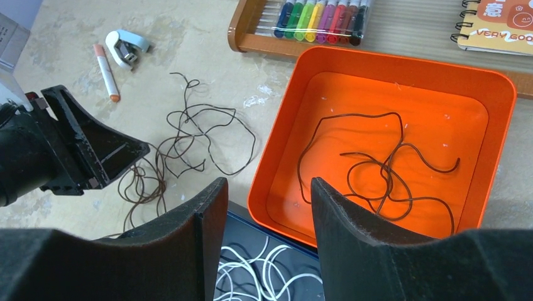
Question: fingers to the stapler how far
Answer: About 40.3 cm

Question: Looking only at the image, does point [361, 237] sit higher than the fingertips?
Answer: No

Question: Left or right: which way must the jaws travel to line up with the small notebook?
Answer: Right

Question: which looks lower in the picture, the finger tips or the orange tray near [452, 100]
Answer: The finger tips

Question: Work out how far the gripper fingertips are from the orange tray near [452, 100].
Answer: About 22.9 cm

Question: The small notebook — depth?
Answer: About 24.5 cm

